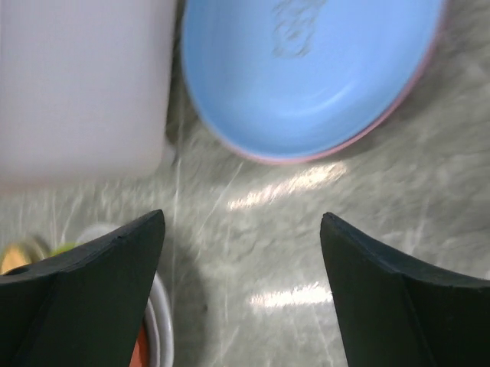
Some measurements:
Should the jaws be shifted right to match up with the light blue plate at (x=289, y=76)? Reply YES or NO.
=> YES.
Robot self-check: advance 0.08 m in gripper direction; still short of the light blue plate? Reply YES or NO.
=> YES.
